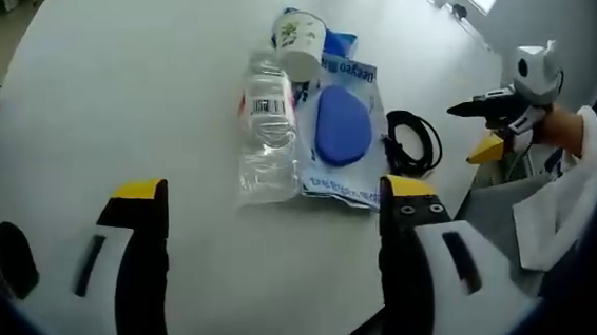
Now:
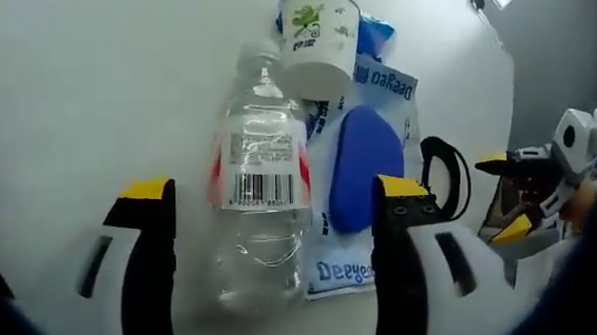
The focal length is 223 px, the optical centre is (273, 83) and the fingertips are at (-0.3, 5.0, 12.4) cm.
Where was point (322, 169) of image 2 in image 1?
[308, 122]
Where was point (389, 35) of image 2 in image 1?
[353, 41]
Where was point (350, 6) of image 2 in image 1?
[317, 21]
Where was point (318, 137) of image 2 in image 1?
[303, 104]
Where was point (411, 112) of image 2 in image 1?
[374, 89]
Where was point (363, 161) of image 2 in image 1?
[338, 119]
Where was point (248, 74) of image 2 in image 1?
[256, 62]
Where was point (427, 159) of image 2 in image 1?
[393, 122]
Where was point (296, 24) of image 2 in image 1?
[283, 34]
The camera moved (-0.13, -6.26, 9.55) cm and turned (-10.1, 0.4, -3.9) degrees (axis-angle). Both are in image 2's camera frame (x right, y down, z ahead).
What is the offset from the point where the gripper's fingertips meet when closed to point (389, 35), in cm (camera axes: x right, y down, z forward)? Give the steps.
Same point in image 1: (353, 41)
Lens distortion: too large to triangulate
Estimated depth ≈ 23.7 cm
Right of the camera ≈ 13.9 cm
Down from the camera ≈ -5.7 cm
Offset = (right, down, depth) − fingertips = (13.9, -5.7, 23.7) − (-0.3, 5.0, 12.4) = (14.2, -10.7, 11.3) cm
Between the fingers? no
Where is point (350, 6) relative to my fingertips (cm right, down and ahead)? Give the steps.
Same point in image 1: (317, 21)
Lens distortion: too large to triangulate
Estimated depth ≈ 17.7 cm
Right of the camera ≈ 6.7 cm
Down from the camera ≈ -6.6 cm
Offset = (right, down, depth) − fingertips = (6.7, -6.6, 17.7) − (-0.3, 5.0, 12.4) = (7.0, -11.6, 5.3) cm
Between the fingers? no
